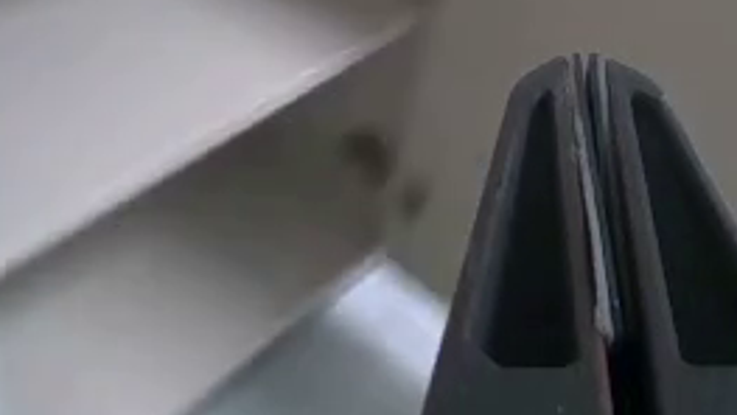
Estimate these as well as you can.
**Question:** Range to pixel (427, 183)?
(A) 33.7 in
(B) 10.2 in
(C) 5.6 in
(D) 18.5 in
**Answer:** (A)

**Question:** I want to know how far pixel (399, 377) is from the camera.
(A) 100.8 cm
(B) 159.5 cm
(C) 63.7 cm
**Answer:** (A)

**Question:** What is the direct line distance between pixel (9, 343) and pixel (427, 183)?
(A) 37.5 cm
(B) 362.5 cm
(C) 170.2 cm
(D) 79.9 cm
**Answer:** (A)

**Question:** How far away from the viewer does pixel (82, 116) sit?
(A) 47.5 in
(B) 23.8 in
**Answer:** (B)

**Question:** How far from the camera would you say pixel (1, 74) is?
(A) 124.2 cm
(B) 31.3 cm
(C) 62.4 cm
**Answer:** (C)

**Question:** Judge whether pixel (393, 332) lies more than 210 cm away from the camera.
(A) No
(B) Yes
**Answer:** (A)

